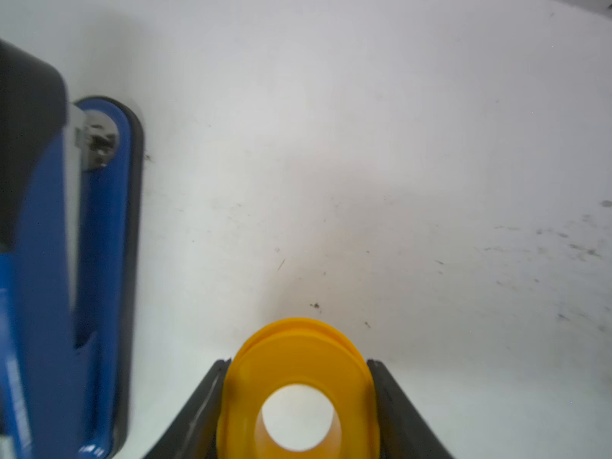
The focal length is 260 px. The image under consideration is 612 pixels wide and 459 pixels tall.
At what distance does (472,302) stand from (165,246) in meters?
0.153

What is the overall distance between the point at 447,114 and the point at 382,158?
4.3 cm

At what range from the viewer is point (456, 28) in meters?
0.148

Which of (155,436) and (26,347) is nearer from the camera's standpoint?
(26,347)

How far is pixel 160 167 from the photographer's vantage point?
12.7cm

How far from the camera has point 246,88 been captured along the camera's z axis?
0.134 metres

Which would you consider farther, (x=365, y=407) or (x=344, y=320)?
(x=344, y=320)

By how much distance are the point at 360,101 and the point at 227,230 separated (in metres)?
0.094

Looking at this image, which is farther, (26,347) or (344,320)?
(344,320)

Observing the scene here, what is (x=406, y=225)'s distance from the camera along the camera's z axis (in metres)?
0.133

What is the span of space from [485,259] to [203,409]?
138mm

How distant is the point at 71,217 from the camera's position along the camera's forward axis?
0.092 meters

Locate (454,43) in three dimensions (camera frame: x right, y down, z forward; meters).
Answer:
(0.082, -0.096, 0.147)

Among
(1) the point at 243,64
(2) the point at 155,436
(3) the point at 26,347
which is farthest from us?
(1) the point at 243,64

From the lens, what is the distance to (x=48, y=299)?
0.083m

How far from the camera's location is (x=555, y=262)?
0.448ft

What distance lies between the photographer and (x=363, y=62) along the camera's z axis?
0.141 m

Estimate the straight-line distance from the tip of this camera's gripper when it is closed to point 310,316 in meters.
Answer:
0.032

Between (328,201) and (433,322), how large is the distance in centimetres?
7.5

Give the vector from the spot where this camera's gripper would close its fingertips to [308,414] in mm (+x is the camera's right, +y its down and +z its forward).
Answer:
(5, 30, 25)

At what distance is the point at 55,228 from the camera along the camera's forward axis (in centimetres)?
8.5

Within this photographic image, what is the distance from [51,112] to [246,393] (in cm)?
11.0

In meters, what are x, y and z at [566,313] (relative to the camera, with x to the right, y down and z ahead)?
(0.128, 0.039, 0.134)

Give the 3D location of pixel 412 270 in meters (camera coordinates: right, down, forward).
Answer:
(0.052, 0.019, 0.131)

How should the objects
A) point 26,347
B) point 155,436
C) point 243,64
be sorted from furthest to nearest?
point 243,64 → point 155,436 → point 26,347

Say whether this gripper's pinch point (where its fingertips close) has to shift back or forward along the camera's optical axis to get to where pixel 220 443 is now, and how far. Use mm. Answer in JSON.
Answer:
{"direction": "back", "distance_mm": 18}

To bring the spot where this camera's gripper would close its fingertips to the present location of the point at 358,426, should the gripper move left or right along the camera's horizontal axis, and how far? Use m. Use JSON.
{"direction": "right", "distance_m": 0.020}
